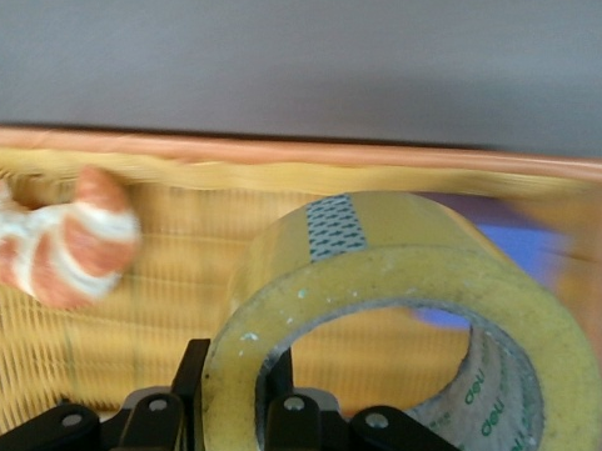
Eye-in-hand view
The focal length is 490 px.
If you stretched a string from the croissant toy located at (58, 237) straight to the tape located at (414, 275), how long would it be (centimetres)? 21.9 centimetres
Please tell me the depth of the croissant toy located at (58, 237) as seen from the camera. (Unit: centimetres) 26.5 centimetres
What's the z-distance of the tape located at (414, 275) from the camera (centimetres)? 12.2 centimetres
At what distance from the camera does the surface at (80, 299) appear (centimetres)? 27.7 centimetres
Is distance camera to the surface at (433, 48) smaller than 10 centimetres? No
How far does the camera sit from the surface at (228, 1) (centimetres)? 27.3 centimetres
